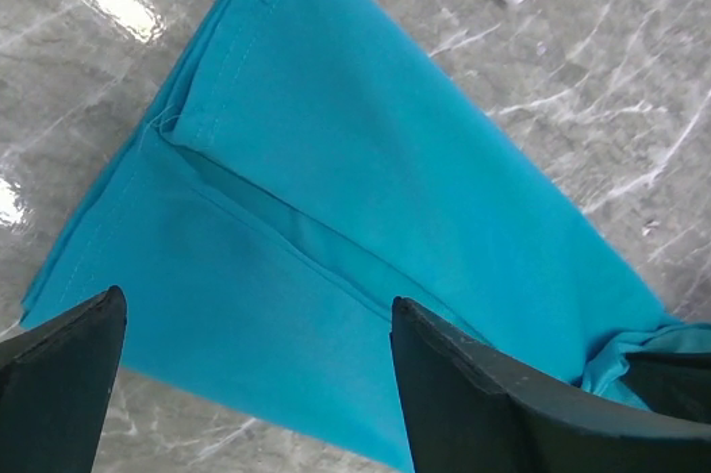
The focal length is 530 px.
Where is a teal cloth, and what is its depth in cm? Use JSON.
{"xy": [308, 176], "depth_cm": 26.6}
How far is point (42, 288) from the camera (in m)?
0.24
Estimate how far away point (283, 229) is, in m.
0.28
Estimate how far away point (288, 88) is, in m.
0.25
